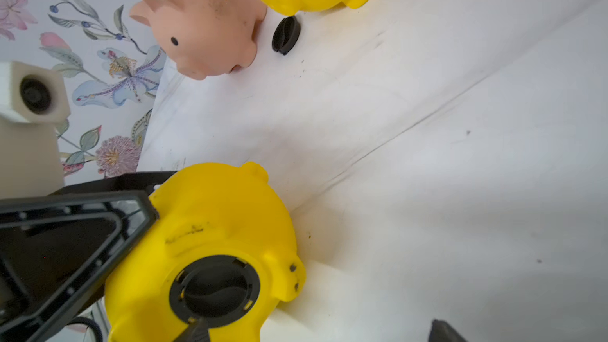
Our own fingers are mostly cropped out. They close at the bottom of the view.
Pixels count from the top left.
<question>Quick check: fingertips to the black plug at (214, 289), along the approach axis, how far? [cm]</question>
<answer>3.6 centimetres along the approach axis.</answer>
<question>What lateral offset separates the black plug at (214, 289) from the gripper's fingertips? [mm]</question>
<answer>53 millimetres left.</answer>
